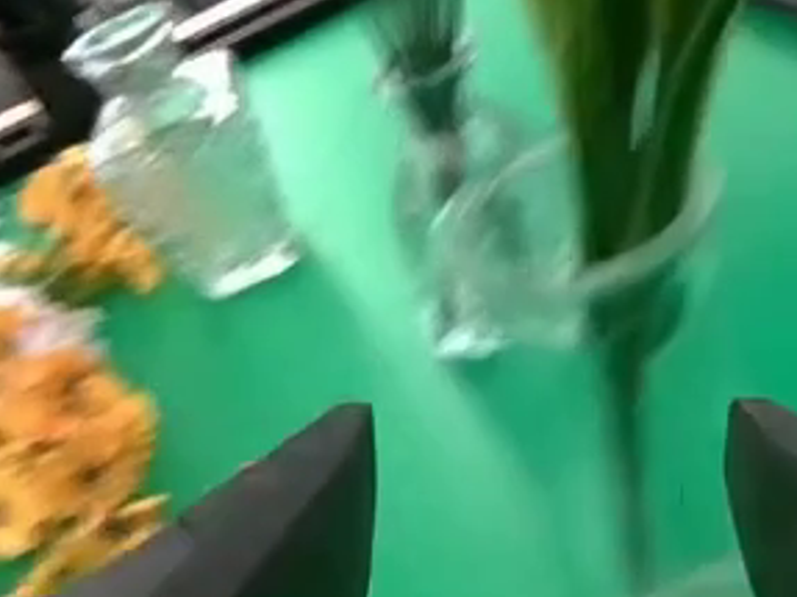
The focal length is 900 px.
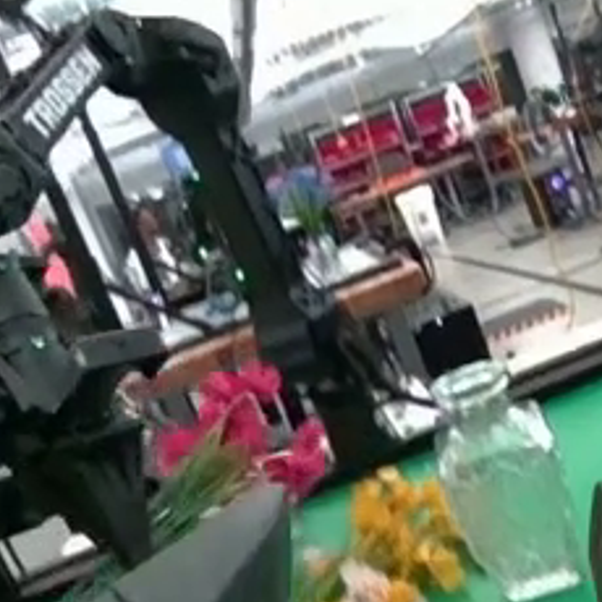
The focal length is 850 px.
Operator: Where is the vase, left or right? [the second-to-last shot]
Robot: left
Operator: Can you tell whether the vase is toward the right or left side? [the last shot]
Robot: right
